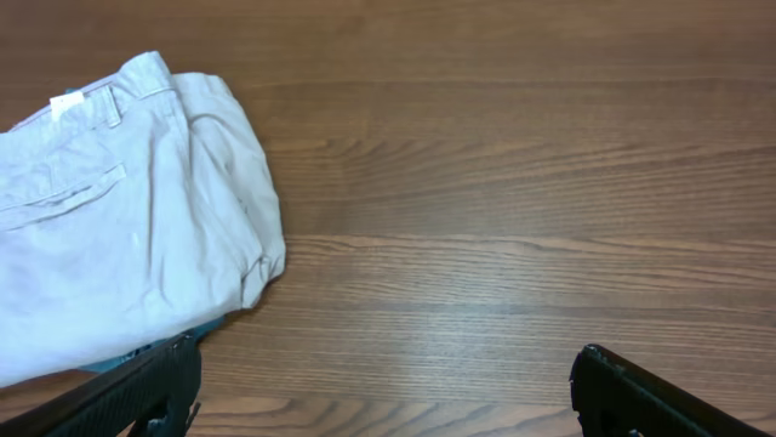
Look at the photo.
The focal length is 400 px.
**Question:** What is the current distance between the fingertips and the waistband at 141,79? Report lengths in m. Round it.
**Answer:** 0.40

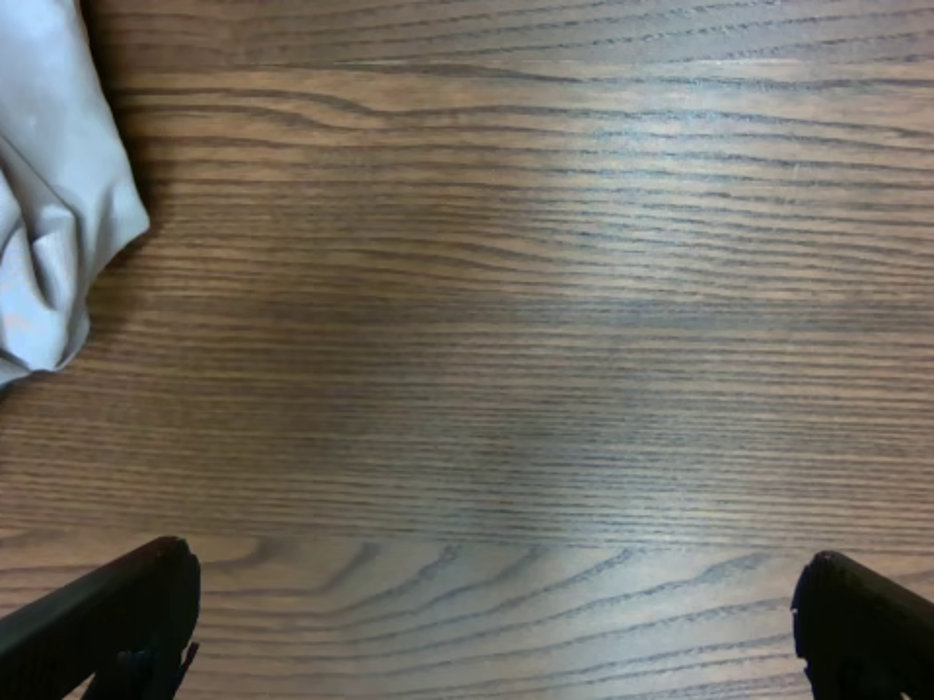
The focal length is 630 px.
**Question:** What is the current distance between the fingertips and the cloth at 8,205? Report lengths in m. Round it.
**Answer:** 0.15

